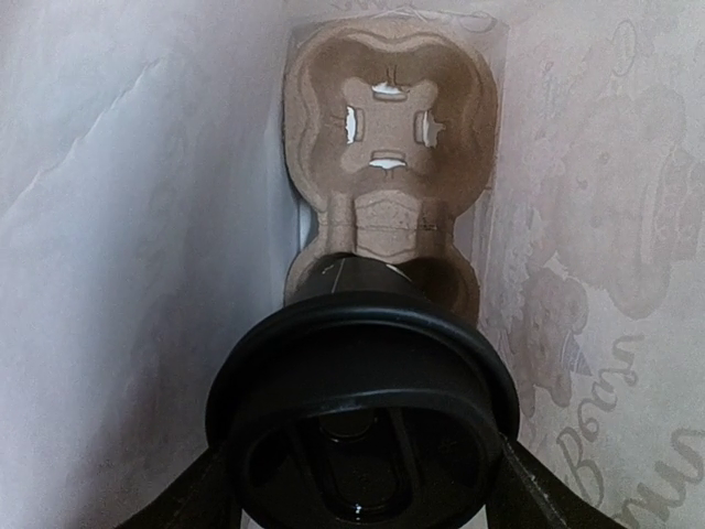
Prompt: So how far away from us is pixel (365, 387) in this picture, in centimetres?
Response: 6.8 centimetres

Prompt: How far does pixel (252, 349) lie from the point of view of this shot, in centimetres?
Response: 8.4 centimetres

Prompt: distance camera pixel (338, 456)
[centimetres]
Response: 8.2 centimetres

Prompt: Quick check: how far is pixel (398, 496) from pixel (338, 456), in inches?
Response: 0.7 inches

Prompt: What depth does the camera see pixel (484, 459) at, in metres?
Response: 0.073 metres

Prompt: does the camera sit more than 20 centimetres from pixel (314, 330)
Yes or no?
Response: no

